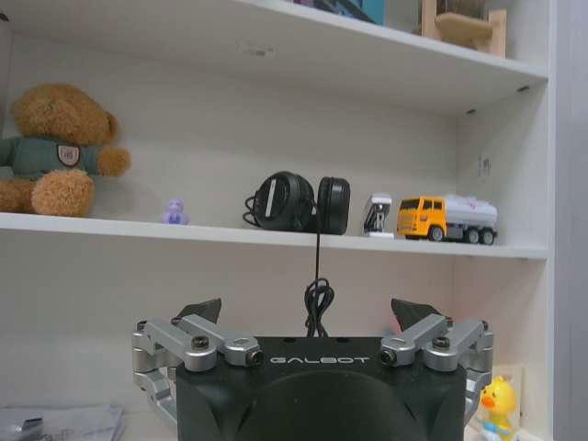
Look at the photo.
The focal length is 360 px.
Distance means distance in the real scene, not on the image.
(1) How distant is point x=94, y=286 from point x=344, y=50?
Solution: 61.7 centimetres.
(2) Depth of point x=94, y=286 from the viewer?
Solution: 65.7 centimetres.
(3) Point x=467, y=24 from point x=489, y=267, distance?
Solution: 50.6 centimetres.
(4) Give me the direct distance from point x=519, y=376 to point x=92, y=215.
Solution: 85.4 centimetres.
